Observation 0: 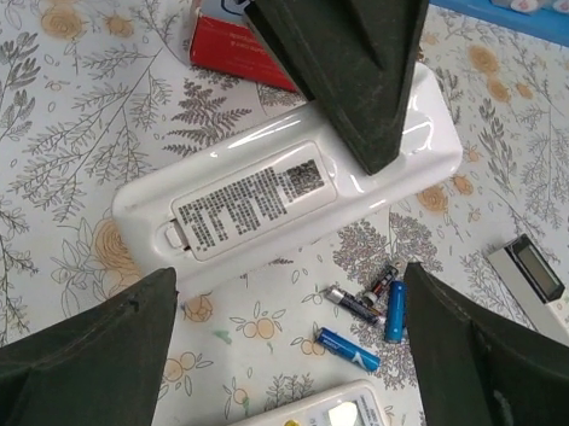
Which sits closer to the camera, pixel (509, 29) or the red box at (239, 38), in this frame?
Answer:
The red box at (239, 38)
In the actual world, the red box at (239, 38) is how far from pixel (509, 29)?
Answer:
~0.365 m
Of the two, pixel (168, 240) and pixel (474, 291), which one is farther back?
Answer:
Pixel (474, 291)
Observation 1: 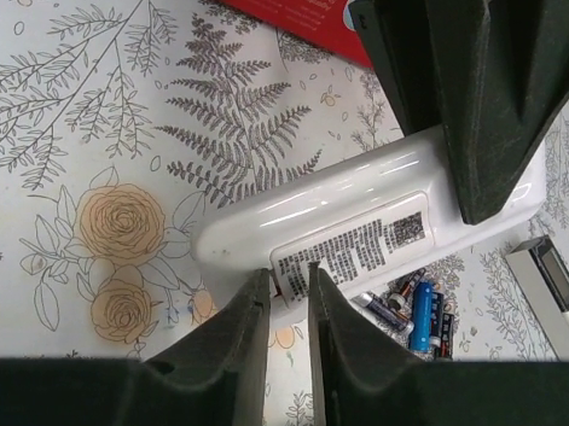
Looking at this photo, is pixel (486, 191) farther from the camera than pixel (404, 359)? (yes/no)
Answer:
Yes
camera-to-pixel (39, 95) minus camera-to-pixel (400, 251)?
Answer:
~0.064 m
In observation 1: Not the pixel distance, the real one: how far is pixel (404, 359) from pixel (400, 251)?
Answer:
~0.084 m
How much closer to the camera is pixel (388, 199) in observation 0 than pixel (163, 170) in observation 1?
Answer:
0.058 m
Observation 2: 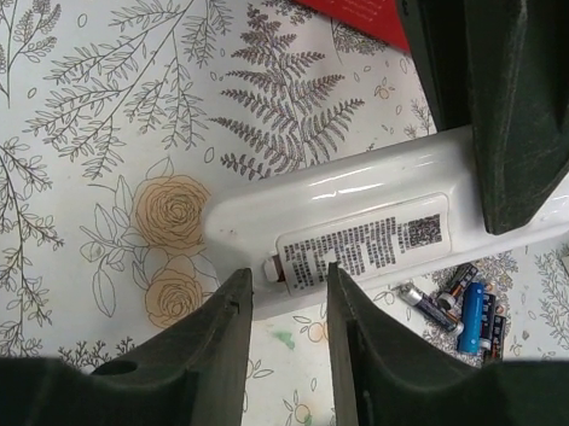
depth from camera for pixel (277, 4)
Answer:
~0.288 m
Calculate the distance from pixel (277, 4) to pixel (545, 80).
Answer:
~0.201 m
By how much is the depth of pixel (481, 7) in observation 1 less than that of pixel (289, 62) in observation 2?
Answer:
0.168 m
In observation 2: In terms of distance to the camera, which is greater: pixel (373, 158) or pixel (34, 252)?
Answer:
Pixel (34, 252)
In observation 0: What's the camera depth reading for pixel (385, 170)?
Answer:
~0.177 m
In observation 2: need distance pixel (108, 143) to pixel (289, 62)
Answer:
~0.117 m
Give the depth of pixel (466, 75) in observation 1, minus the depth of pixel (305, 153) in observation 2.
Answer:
-0.141 m
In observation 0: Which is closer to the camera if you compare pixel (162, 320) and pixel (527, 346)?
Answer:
Pixel (527, 346)
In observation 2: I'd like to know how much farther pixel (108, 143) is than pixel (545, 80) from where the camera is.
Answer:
~0.097 m
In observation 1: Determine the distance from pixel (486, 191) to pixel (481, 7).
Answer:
~0.061 m
